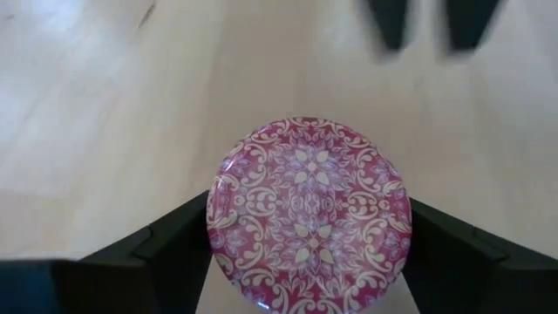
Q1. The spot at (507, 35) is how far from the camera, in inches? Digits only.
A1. 6.4

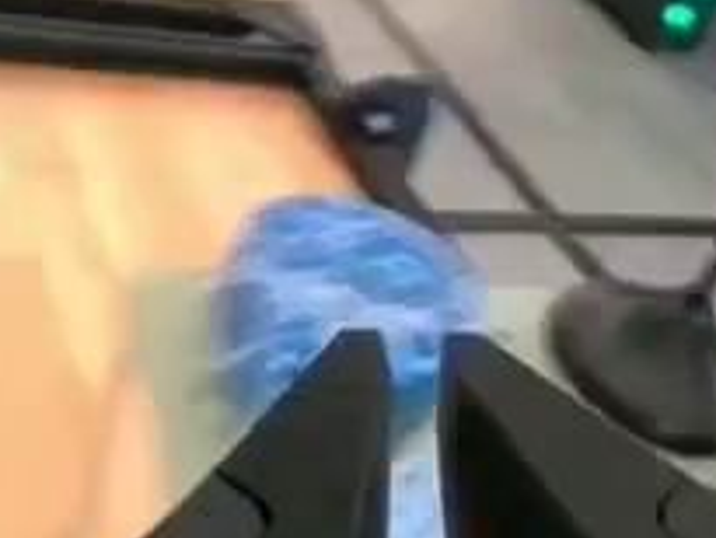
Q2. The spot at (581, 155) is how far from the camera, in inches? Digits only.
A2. 107.4

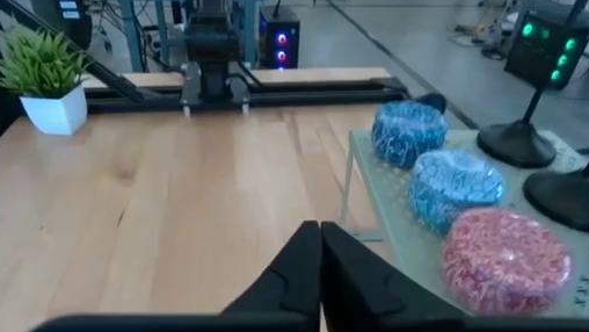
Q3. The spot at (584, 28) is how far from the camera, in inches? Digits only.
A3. 110.9

